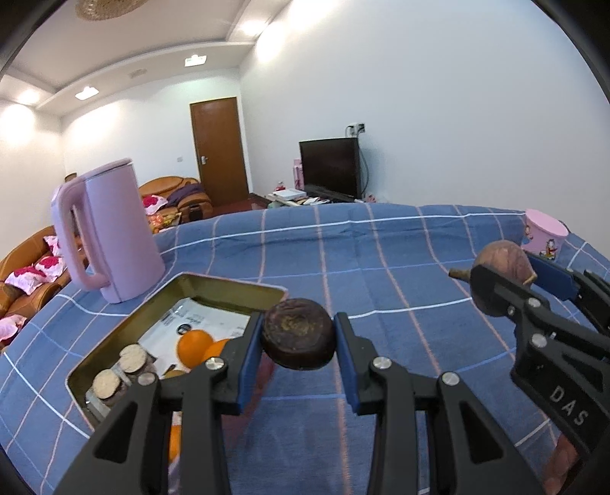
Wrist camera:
Operator: Where along the depth axis is the dark brown round fruit at pixel (298, 334), counting from the camera?
Robot: Around 0.3 ft
Operator: Assess if the spot at pixel (198, 123) is at a larger distance from the camera than the pink kettle at pixel (111, 232).
Robot: Yes
Operator: Please report the distance between the lens and the open gold-lined tin at pixel (229, 288).
Robot: Around 0.8 ft
Operator: I'm checking: the spot at pixel (182, 120) further than 8 ft from the camera?
Robot: Yes
Operator: i need the depth for the spot at pixel (465, 353)
Robot: Around 0.5 ft
Operator: what depth is the spot at pixel (153, 286) at
Robot: Around 1.1 ft
